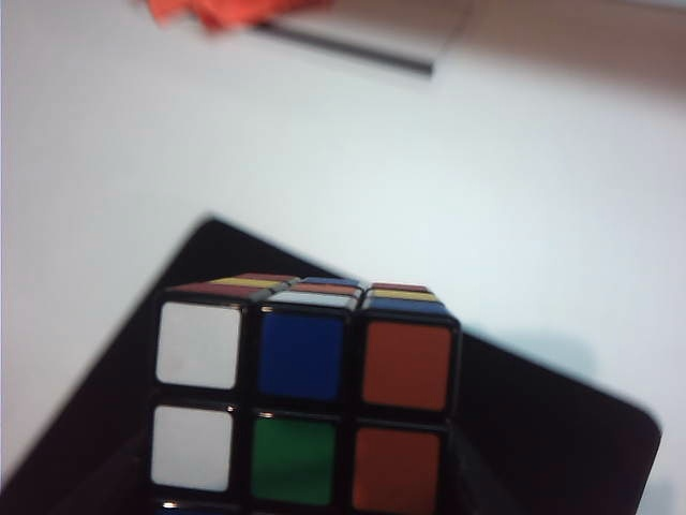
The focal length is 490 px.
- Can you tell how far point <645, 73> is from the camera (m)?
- 0.411 meters
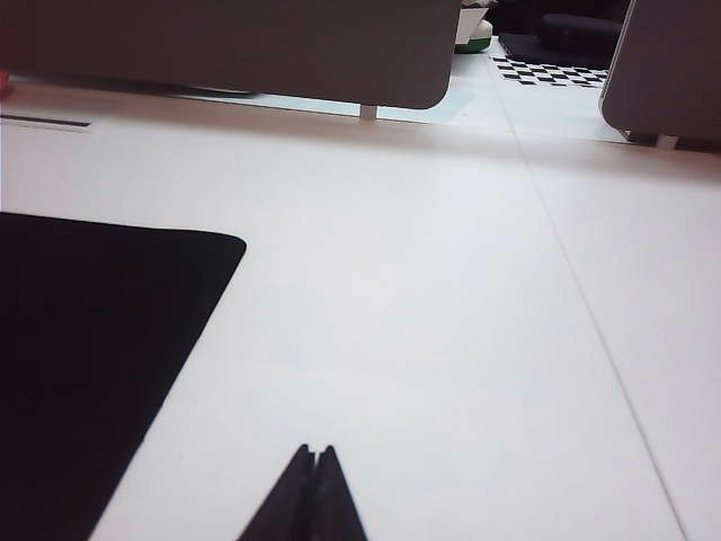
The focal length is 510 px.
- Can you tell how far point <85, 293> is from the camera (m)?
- 0.350 meters
